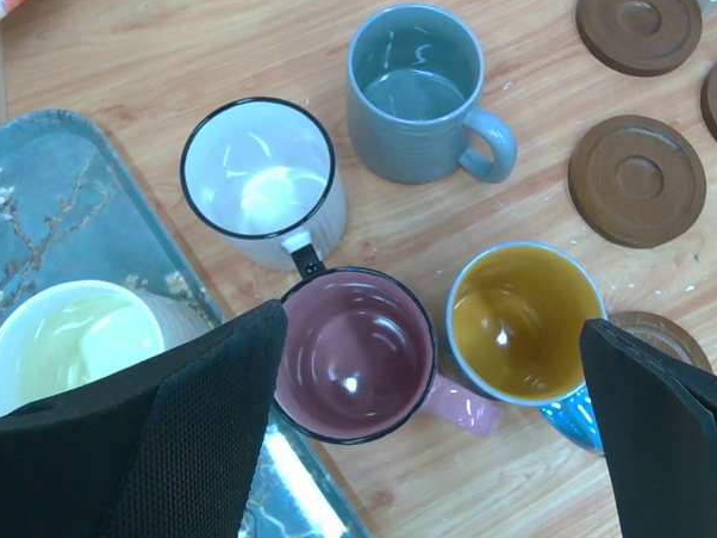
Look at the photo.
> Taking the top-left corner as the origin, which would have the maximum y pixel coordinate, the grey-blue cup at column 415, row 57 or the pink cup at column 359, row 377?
the pink cup
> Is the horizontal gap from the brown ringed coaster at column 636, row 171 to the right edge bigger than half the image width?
no
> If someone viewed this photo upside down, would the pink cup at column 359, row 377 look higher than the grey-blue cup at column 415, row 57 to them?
yes
